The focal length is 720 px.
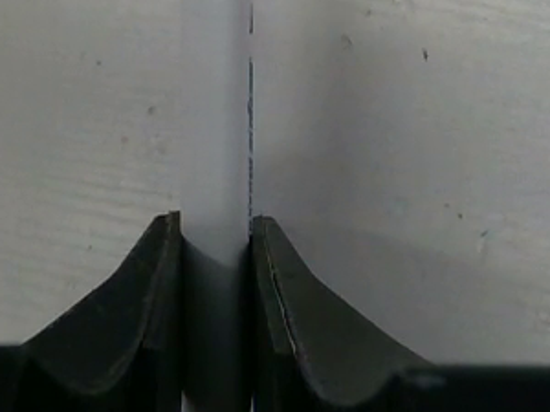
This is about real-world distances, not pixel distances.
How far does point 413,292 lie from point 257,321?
0.193ft

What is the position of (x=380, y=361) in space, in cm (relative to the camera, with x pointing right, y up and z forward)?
(1.2, -1.7, 8.4)

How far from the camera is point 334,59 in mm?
159

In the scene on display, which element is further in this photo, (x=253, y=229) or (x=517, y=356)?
(x=517, y=356)

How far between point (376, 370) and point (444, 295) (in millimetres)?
89

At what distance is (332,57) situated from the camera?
0.159 meters

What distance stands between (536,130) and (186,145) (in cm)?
7.8

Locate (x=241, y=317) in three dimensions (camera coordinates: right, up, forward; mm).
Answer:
(-6, -19, 128)

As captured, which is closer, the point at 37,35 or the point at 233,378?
the point at 233,378

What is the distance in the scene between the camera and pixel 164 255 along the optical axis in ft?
0.406

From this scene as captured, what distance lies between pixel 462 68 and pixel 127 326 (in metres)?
0.097

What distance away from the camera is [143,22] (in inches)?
6.48

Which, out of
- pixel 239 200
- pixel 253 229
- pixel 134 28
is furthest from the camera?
pixel 134 28

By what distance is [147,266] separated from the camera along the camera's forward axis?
118 millimetres

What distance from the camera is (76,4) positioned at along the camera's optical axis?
167mm

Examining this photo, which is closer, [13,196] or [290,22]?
[290,22]

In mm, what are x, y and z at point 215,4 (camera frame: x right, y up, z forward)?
(-10, 33, 114)

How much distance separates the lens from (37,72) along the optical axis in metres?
0.172

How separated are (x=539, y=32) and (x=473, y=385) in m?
0.132

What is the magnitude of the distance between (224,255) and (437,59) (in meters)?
0.067

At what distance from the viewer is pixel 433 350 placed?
0.169 meters

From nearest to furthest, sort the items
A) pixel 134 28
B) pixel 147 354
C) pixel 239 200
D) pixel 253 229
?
1. pixel 147 354
2. pixel 239 200
3. pixel 253 229
4. pixel 134 28

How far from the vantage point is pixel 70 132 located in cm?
17.3
